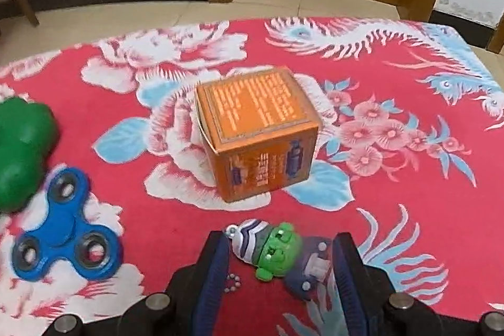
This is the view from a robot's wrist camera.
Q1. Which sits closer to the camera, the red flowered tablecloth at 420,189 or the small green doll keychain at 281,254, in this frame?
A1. the small green doll keychain

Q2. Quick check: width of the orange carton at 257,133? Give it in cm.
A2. 5.1 cm

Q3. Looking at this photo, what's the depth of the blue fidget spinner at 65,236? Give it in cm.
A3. 13.5 cm

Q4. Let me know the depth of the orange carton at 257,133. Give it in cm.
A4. 13.4 cm

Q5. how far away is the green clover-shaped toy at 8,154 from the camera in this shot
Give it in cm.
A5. 14.2 cm

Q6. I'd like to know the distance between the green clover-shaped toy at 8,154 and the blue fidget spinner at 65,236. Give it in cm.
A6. 6.9 cm

